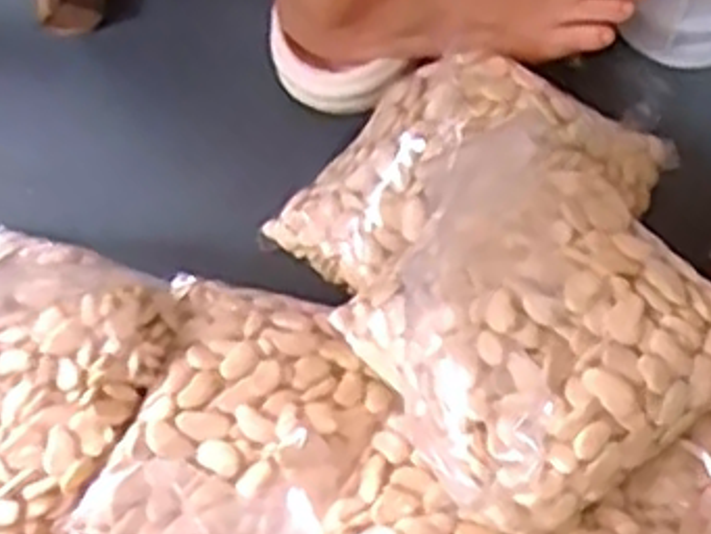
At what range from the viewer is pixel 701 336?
0.536m

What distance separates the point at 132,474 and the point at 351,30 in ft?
0.846

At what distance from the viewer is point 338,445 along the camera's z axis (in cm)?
57.1

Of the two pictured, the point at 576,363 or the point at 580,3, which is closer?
the point at 576,363

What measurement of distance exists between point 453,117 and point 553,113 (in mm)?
52

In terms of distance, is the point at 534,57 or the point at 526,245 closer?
the point at 526,245

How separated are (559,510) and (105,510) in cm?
21.4

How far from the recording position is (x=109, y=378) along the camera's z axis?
1.927 feet

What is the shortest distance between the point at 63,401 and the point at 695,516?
1.014 ft

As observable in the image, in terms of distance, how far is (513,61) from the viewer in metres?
0.632

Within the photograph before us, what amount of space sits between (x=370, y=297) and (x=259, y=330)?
5.8cm

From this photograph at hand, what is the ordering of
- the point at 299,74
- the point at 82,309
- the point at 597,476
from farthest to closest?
1. the point at 299,74
2. the point at 82,309
3. the point at 597,476

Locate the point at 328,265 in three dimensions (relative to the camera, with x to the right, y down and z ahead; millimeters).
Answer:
(-15, -1, 645)

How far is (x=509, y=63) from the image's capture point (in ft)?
2.035

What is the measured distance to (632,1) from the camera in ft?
2.077

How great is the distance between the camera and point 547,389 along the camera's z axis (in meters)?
0.526

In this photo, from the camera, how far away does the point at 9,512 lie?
56.2cm

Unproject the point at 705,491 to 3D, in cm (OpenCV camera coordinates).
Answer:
(16.8, 10.8, 55.2)

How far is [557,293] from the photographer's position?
0.538 meters

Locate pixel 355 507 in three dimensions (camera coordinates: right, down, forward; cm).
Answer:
(0.0, 11.3, 55.0)

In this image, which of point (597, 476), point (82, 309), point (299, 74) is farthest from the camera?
point (299, 74)

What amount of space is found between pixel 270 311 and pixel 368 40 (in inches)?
6.20

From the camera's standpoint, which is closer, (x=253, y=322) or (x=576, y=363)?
(x=576, y=363)
